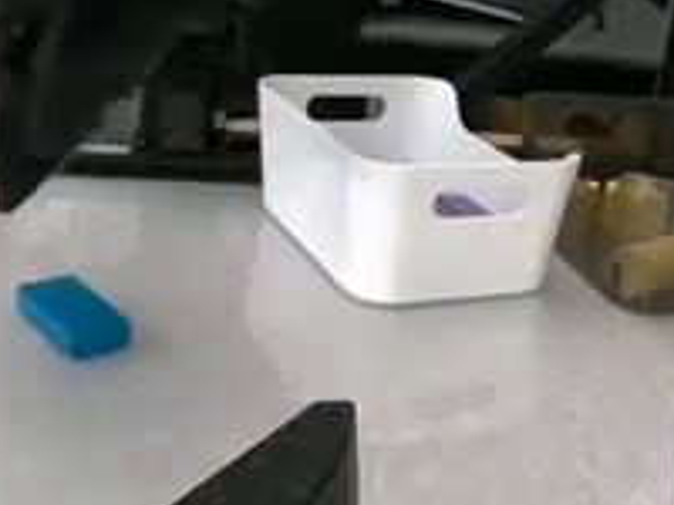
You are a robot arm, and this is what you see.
the depth at pixel (x=153, y=8) (centimeters)?
approximately 41.9 centimetres
Tell me the distance from the viewpoint to pixel (x=291, y=170). Use centimeters.
approximately 65.3 centimetres
Say the depth of pixel (x=463, y=149). Use centimeters.
approximately 73.0 centimetres
Depth estimate for pixel (x=668, y=122), please. Use centimeters.
approximately 75.9 centimetres
Pixel (x=291, y=170) and pixel (x=581, y=355): distance (centimeters)?
approximately 20.7 centimetres
